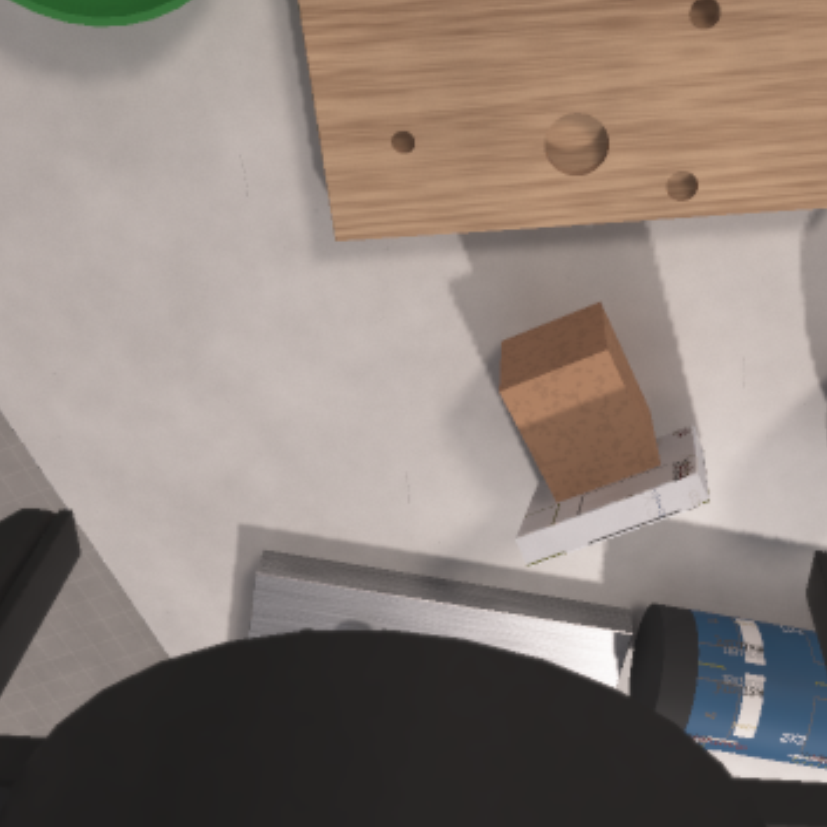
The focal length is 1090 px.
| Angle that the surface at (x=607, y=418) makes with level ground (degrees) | 0 |
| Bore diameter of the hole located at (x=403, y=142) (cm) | 0.8 |
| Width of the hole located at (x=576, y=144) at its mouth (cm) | 2.3 |
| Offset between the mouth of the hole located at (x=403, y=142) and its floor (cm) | 0.5 |
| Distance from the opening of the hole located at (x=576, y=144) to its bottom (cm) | 0.6 |
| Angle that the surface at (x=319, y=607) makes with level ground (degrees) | 0 |
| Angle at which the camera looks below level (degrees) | 59 |
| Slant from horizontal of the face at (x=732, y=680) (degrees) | 44 |
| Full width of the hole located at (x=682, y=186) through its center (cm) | 1.2 |
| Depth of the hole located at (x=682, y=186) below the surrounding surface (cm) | 0.5 |
